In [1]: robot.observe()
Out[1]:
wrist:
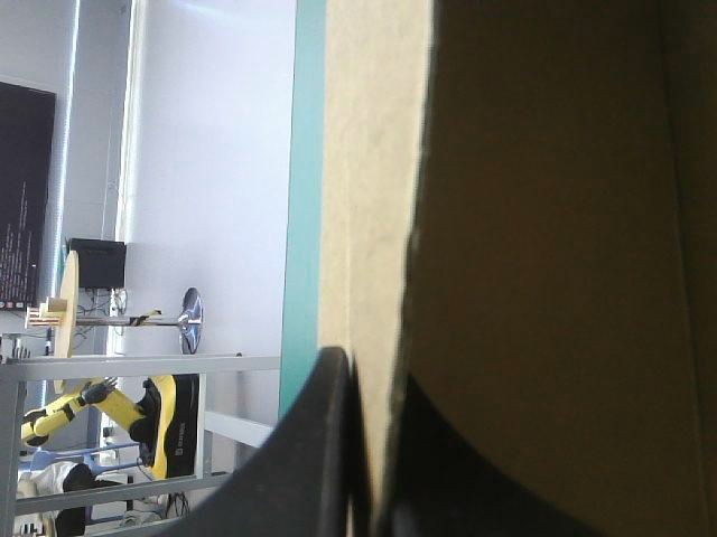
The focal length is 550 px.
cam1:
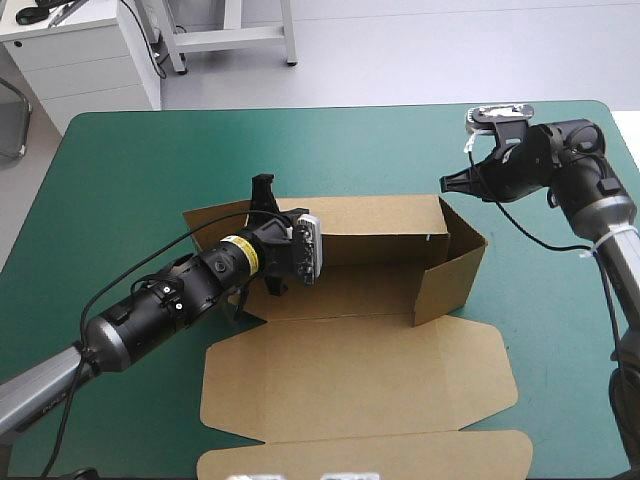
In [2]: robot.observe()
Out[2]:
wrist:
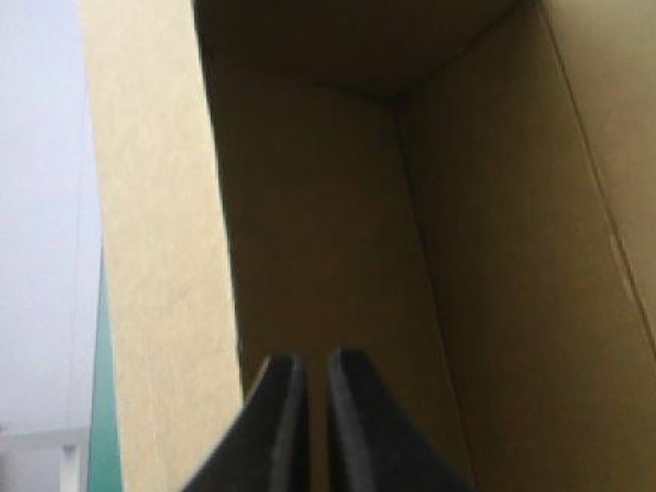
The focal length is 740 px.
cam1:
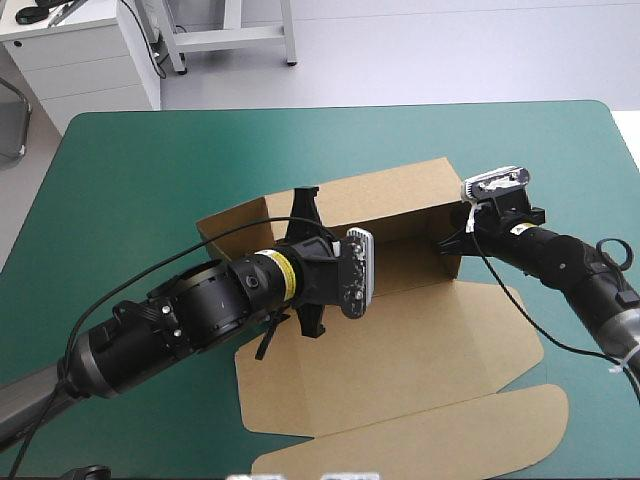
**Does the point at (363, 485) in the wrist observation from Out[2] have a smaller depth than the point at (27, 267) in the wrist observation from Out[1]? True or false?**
True.

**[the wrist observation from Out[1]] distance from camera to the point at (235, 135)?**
2.65 meters.

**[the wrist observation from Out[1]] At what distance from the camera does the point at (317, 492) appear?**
0.07 meters.

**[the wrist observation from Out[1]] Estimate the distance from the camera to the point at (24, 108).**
3.74 meters.

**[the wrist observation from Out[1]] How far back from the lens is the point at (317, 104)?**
0.53 meters.

